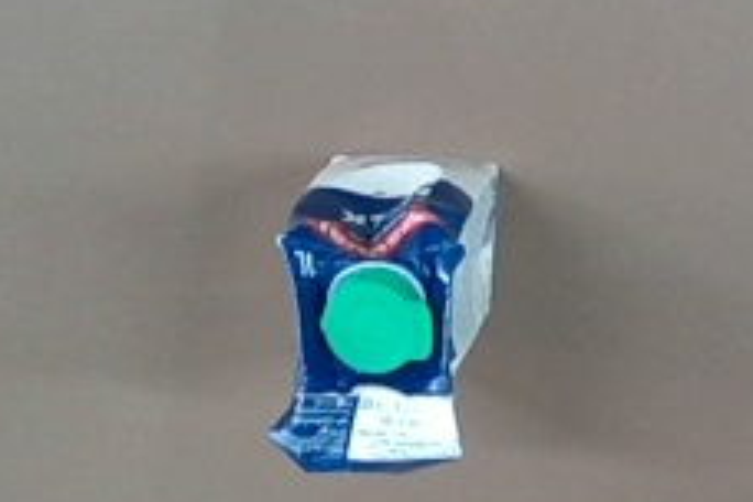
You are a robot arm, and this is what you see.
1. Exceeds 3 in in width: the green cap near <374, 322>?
No.
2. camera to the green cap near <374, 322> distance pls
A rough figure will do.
Around 15 in.
